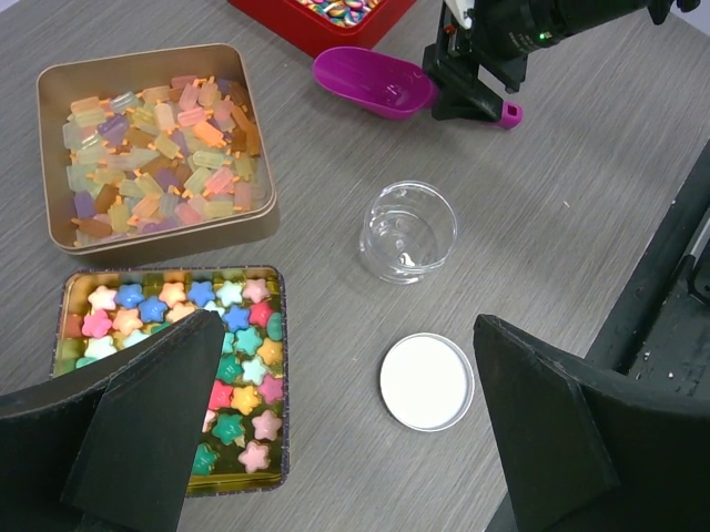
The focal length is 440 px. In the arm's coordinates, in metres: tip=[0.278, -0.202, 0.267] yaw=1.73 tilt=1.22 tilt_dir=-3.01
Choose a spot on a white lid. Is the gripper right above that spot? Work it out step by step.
White lid: at (427, 385)
Where the gripper would land: (325, 384)
Offset right in the picture ≈ 0.091 m
Offset up in the picture ≈ -0.001 m
Picture right, in the arm's axes = (cos(yaw), sin(yaw)) = (cos(1.73), sin(1.73)) = (-0.159, 0.987)
Picture up, in the arm's axes = (-sin(yaw), cos(yaw)) = (-0.987, -0.159)
Move = offset right · picture right + offset up · picture up = 0.091 · (-0.159, 0.987) + (-0.001) · (-0.987, -0.159) = (-0.013, 0.090) m
Goal = tip + move = (0.278, -0.202) + (-0.013, 0.090) = (0.265, -0.112) m
Distance to move = √((-0.013)² + 0.090²) = 0.091 m
Lined up (within 0.02 m)? 0.091 ≥ 0.02, so no
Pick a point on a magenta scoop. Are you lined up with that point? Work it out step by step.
Magenta scoop: at (388, 85)
Where the gripper would land: (325, 384)
Offset right in the picture ≈ 0.061 m
Offset up in the picture ≈ 0.303 m
Picture right, in the arm's axes = (cos(yaw), sin(yaw)) = (cos(1.73), sin(1.73)) = (-0.159, 0.987)
Picture up, in the arm's axes = (-sin(yaw), cos(yaw)) = (-0.987, -0.159)
Move = offset right · picture right + offset up · picture up = 0.061 · (-0.159, 0.987) + 0.303 · (-0.987, -0.159) = (-0.309, 0.012) m
Goal = tip + move = (0.278, -0.202) + (-0.309, 0.012) = (-0.031, -0.190) m
Distance to move = √((-0.309)² + 0.012²) = 0.309 m
Lined up (within 0.02 m)? 0.309 ≥ 0.02, so no
